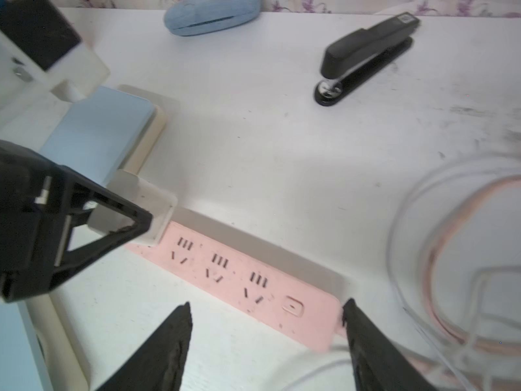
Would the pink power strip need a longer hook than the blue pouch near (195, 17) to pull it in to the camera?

No.

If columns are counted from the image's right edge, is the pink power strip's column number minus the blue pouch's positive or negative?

Negative.

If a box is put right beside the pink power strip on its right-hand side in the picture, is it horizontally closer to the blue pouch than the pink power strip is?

No.

